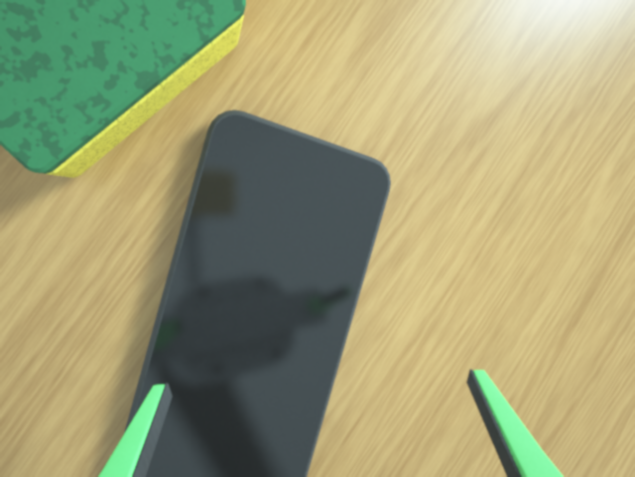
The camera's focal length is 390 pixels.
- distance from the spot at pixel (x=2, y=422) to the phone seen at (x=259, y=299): 92 mm
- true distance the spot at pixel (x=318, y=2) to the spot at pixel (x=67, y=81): 90 mm
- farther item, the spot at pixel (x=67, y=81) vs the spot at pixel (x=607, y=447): The spot at pixel (x=607, y=447)
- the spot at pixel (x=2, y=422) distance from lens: 129 mm
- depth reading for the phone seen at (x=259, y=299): 140 mm
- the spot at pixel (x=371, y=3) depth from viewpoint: 148 mm
